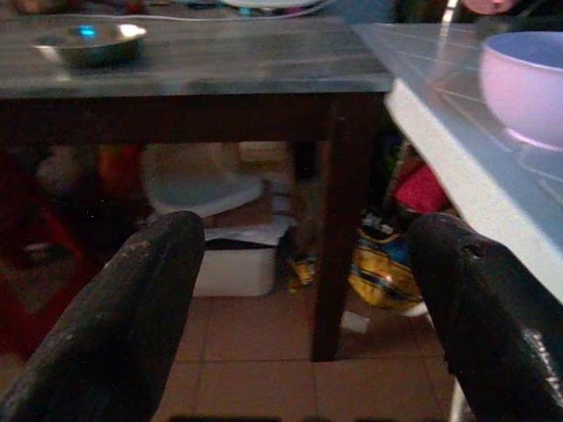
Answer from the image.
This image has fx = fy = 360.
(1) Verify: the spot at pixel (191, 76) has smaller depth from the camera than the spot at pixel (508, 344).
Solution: No.
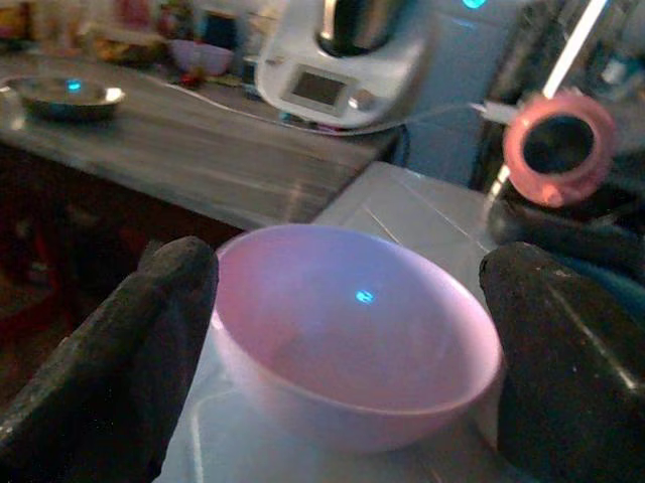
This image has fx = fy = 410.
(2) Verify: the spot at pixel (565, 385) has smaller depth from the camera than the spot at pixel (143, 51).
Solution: Yes.
